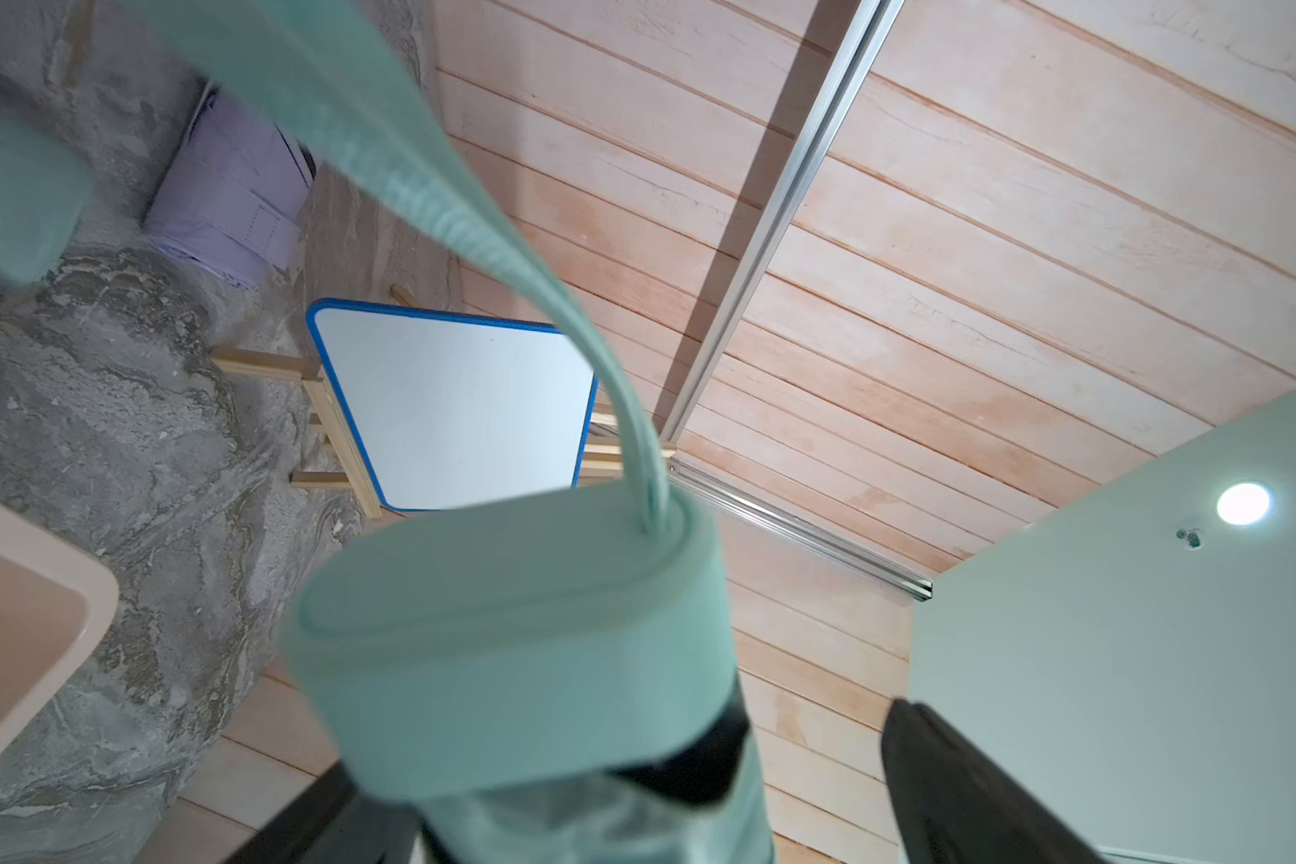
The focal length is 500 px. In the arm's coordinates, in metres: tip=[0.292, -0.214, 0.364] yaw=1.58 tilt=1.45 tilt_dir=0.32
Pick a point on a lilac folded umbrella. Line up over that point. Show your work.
Lilac folded umbrella: at (227, 195)
Where the gripper would land: left of the picture
Offset right in the picture ≈ 0.054 m
Offset up in the picture ≈ -0.233 m
Picture right, in the arm's axes = (cos(yaw), sin(yaw)) = (cos(1.58), sin(1.58)) = (-0.009, 1.000)
Picture up, in the arm's axes = (-sin(yaw), cos(yaw)) = (-1.000, -0.009)
Move = offset right × picture right + offset up × picture up = 0.054 × (-0.009, 1.000) + (-0.233) × (-1.000, -0.009) = (0.233, 0.056) m
Goal = tip + move = (0.292, -0.214) + (0.233, 0.056) = (0.525, -0.158) m
Length of the move = √(0.233² + 0.056²) = 0.240 m
Lined up before the move (within 0.02 m)? 0.240 ≥ 0.02, so no
